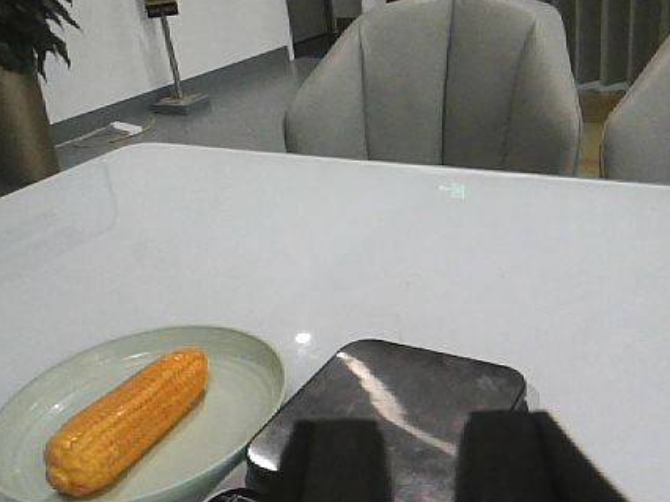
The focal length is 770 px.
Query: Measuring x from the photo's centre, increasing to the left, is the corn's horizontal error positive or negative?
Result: positive
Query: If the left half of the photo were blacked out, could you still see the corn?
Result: no
